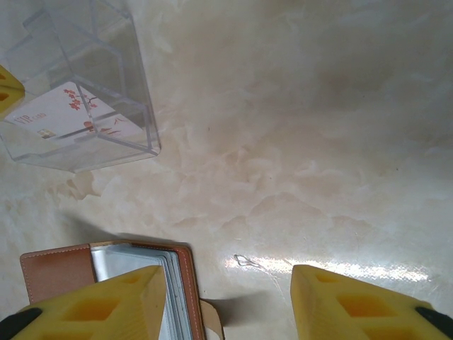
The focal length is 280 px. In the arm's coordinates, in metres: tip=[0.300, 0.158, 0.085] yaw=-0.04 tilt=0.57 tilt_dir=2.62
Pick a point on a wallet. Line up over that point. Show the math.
Wallet: pixel (60, 270)
Spot straight below the gripper: (293, 212)
Error right in the picture ~ -0.185 m
Error up in the picture ~ -0.074 m
Picture right, in the arm's axes = (cos(yaw), sin(yaw)) = (cos(-0.04), sin(-0.04)) = (0.999, -0.040)
Picture up, in the arm's axes = (-sin(yaw), cos(yaw)) = (0.040, 0.999)
Move = error right * picture right + error up * picture up = -0.185 * (0.999, -0.040) + (-0.074) * (0.040, 0.999) = (-0.188, -0.067) m
Target = tip + move = (0.300, 0.158) + (-0.188, -0.067) = (0.112, 0.091) m
Length of the move = sqrt((-0.188)**2 + (-0.067)**2) = 0.200 m
Lined up before the move (within 0.02 m)? 0.200 >= 0.02, so no
